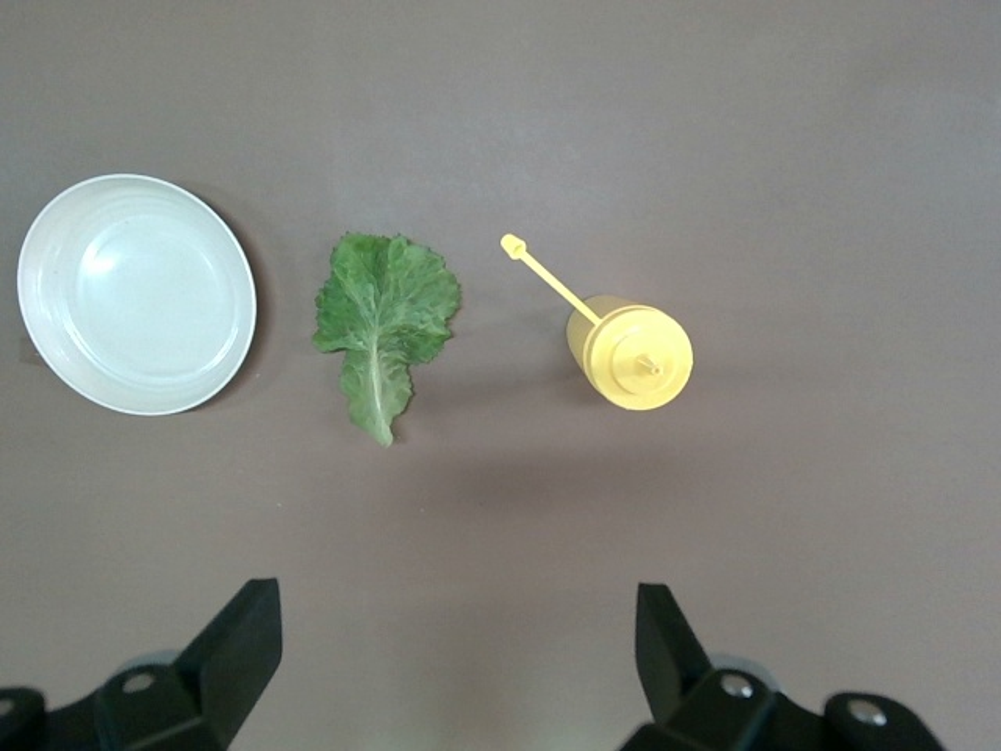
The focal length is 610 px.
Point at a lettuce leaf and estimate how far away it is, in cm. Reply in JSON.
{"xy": [387, 301], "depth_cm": 50.5}
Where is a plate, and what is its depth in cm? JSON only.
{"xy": [136, 296], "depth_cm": 51.7}
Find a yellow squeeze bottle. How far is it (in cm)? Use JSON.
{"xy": [631, 348], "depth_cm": 35.2}
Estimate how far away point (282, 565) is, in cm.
56.6
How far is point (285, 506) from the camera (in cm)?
55.5
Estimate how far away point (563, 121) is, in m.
0.491
